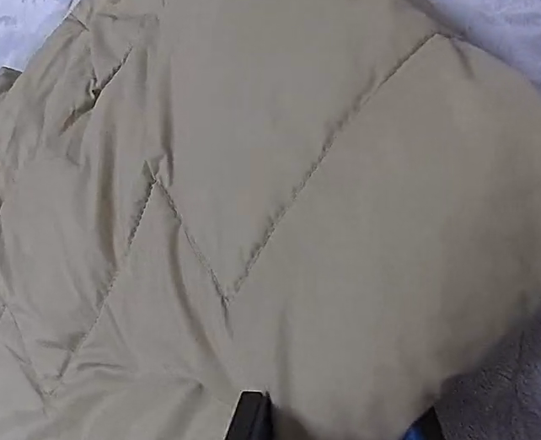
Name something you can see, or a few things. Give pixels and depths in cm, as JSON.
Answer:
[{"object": "jacket", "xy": [244, 174], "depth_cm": 14.2}]

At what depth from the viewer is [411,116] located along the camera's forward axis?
0.112 m

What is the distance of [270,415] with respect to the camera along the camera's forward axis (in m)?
0.119

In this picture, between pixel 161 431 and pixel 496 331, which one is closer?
pixel 496 331

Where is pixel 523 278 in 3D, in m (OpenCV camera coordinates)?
(0.052, 0.011, 0.097)

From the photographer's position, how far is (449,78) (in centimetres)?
11.0

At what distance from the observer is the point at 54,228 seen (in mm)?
201

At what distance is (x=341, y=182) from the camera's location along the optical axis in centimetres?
12.0

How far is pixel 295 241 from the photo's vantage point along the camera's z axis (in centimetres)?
12.6

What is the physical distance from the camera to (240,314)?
0.443 ft

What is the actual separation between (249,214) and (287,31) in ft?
0.174

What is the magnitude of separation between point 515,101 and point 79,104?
17.6 cm

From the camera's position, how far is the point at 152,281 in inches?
6.32

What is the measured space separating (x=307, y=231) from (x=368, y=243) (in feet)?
0.058

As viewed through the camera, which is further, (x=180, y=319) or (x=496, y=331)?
(x=180, y=319)

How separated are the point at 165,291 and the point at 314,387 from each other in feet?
0.201

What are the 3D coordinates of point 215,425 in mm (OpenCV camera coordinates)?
(-16, 56, 135)

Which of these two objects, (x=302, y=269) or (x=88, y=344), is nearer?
(x=302, y=269)
